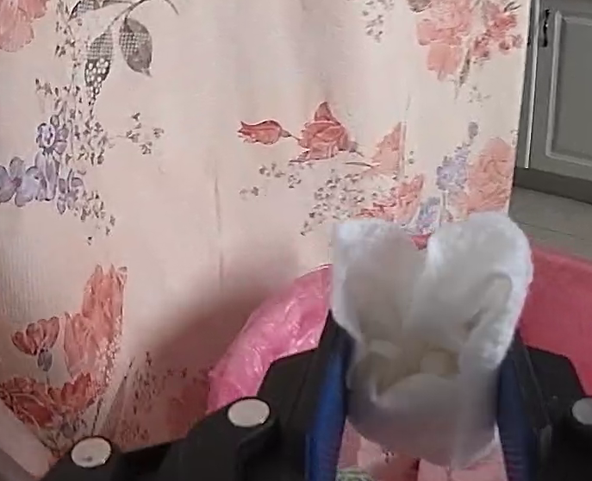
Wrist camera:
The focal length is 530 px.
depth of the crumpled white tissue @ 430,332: 99 mm
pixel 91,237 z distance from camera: 255 mm
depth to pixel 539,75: 1614 mm
